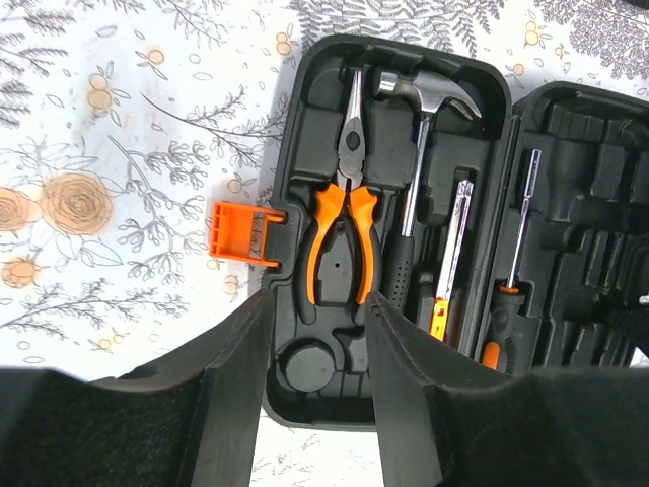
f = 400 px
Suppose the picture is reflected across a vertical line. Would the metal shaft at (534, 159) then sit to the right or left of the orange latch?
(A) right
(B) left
B
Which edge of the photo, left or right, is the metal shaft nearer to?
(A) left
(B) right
B
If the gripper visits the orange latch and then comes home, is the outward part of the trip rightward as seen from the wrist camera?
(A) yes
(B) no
B
